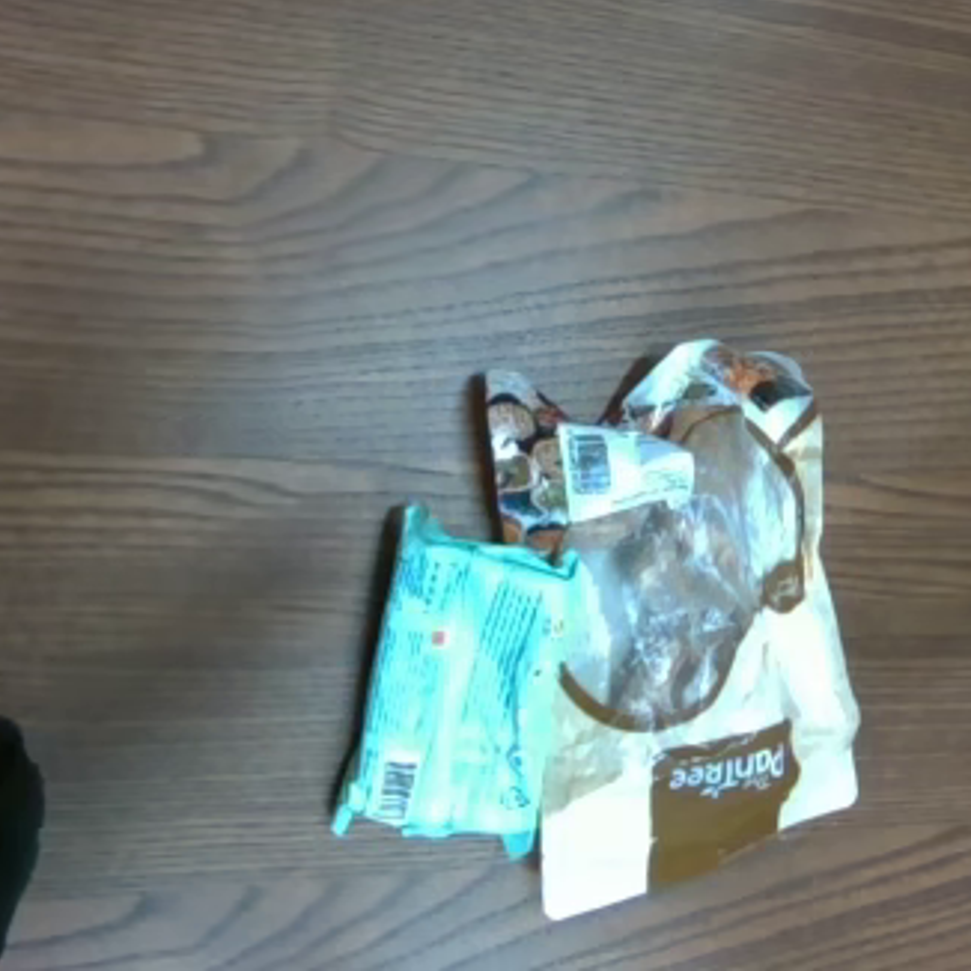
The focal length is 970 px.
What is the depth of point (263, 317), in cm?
36.9
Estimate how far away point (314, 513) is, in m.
0.373
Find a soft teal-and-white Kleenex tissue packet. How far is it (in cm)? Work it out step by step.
Position in the image: (457, 728)
Edges: (433, 835), (499, 545)
Apparent size = sqrt((499 - 433)^2 + (835 - 545)^2) = 297 px
True size: about 11.3 cm
Distance = focal length * true size / apparent size = 970 * 11.3 / 297 = 36.9 cm
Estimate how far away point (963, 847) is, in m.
0.452
